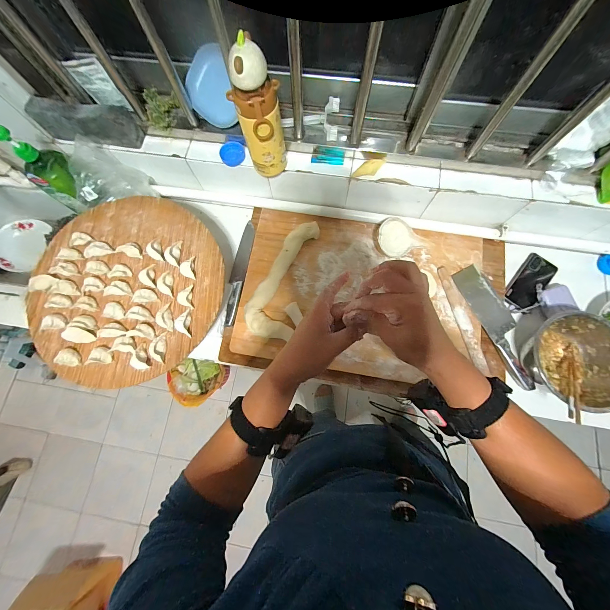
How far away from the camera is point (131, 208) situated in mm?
599

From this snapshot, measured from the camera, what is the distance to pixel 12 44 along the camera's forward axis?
47.6cm

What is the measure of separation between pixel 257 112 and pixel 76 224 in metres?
0.496

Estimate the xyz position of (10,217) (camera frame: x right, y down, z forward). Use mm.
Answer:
(-960, -284, 839)

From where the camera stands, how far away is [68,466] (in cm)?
123.5

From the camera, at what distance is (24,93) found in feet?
1.712

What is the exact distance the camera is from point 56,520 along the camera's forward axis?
47.04 inches

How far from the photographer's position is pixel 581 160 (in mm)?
506

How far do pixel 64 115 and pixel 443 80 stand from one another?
2.308 feet

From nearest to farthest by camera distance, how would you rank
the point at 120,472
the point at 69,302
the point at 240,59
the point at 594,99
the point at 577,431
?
the point at 240,59 < the point at 594,99 < the point at 69,302 < the point at 577,431 < the point at 120,472

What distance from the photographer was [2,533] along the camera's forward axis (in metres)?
1.135

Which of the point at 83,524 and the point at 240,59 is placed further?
the point at 83,524

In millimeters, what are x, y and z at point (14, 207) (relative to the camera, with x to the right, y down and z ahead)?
(-945, -316, 835)

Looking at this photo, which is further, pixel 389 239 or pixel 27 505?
pixel 27 505

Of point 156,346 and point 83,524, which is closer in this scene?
point 156,346

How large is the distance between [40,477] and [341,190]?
5.973ft

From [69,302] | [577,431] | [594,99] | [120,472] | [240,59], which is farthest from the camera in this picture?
[120,472]

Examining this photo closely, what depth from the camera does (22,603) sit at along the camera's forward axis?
2.904ft

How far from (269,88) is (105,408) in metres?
1.544

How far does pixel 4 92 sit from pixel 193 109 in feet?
1.130

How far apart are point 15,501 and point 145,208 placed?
5.145ft

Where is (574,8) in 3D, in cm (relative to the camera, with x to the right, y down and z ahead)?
(34.0, -37.4, 32.4)

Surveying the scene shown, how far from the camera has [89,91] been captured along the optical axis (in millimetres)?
549
